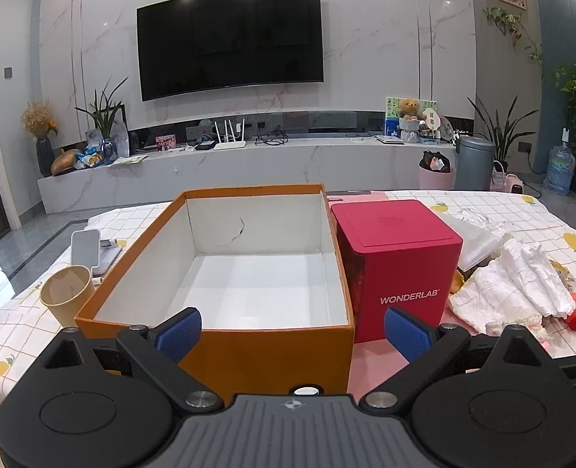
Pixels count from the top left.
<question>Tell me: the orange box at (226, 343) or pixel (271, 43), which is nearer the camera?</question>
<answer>the orange box at (226, 343)</answer>
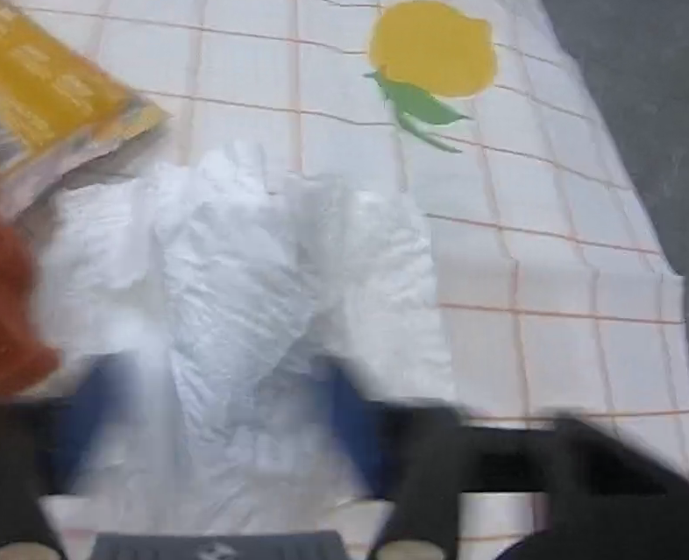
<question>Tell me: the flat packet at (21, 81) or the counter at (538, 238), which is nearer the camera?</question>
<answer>the flat packet</answer>
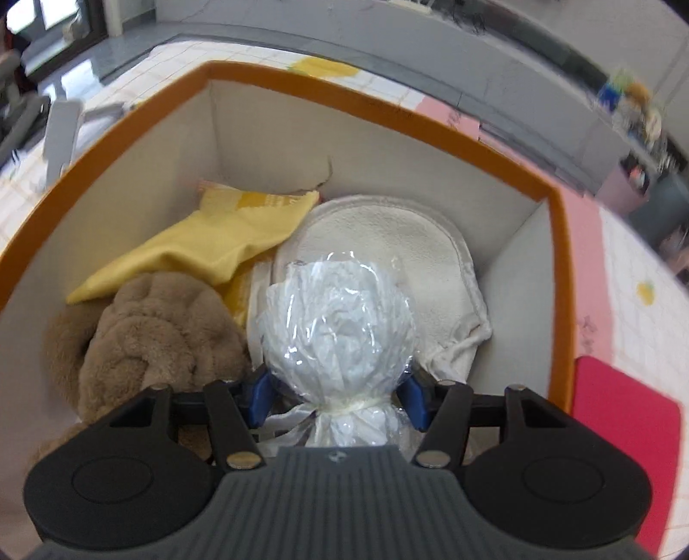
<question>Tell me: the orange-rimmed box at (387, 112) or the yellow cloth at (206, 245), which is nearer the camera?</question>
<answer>the orange-rimmed box</answer>
